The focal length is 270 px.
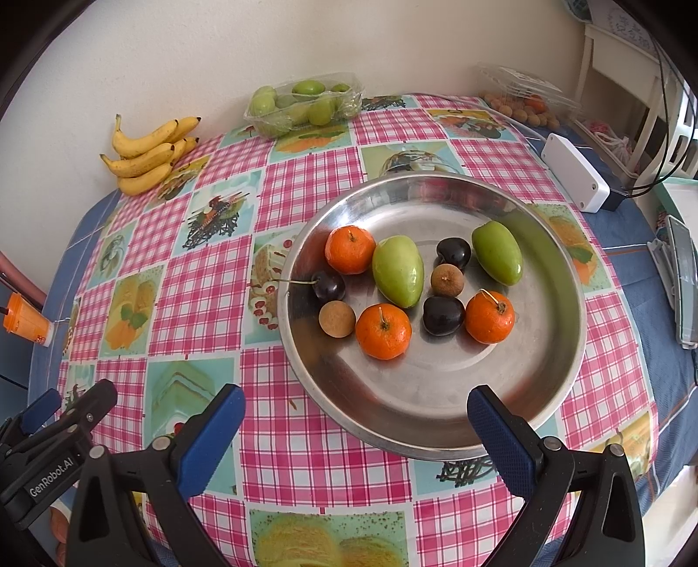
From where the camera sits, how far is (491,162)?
26.6cm

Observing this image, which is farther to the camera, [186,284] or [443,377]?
[186,284]

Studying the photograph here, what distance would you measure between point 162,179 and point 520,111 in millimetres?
660

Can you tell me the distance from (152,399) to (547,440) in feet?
0.962

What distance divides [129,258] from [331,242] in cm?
32.9

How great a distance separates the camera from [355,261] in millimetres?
197

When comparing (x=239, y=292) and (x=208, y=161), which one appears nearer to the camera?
(x=239, y=292)

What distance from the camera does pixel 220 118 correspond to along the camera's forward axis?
1.257 ft

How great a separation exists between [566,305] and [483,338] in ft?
0.270

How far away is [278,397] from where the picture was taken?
0.608 feet

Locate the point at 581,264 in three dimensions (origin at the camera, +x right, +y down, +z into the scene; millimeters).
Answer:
(227, -43, 194)

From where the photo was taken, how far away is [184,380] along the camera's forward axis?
19.9 cm

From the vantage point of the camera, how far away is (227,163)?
1.105 ft

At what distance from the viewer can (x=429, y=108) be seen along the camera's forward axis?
34.7 cm

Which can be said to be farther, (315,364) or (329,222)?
(329,222)

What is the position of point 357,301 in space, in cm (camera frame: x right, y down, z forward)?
(0.3, -0.4, 21.0)

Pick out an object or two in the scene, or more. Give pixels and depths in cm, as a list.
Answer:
- round longan (336, 319): 18.7 cm
- cherry (328, 286): 19.4 cm
- tabletop (306, 454): 16.5 cm
- steel dish (436, 428): 15.5 cm

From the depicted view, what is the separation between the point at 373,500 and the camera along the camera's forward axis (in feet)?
0.474
